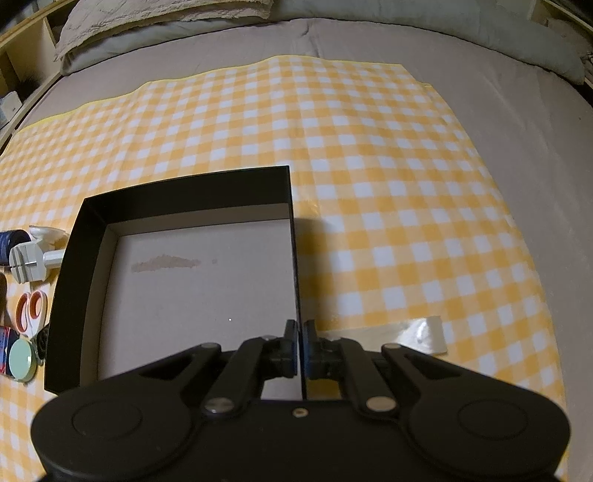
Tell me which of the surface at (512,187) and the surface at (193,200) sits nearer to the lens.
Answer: surface at (193,200)
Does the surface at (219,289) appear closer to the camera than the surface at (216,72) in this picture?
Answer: yes
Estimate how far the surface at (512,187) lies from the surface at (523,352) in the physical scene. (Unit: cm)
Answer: 23
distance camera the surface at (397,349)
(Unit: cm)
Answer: 9
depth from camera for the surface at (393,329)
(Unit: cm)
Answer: 21
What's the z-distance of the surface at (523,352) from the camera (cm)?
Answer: 19
